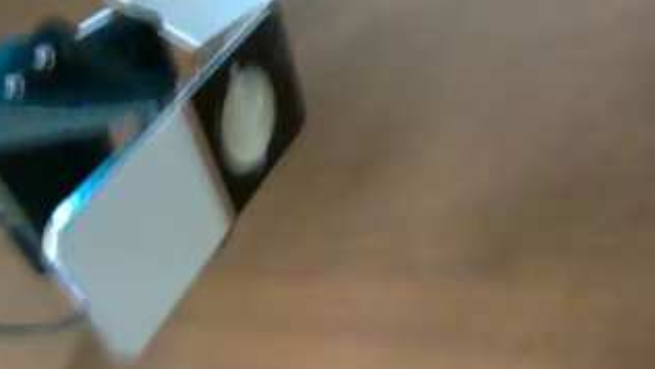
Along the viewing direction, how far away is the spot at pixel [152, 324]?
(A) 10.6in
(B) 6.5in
(A)
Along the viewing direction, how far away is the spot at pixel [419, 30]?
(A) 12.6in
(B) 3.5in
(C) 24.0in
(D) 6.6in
(C)
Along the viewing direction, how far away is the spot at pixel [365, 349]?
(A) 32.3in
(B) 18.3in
(B)
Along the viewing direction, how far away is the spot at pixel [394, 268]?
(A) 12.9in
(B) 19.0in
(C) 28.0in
(B)
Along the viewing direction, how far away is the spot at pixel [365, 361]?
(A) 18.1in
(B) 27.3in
(A)
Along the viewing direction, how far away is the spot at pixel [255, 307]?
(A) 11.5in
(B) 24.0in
(B)
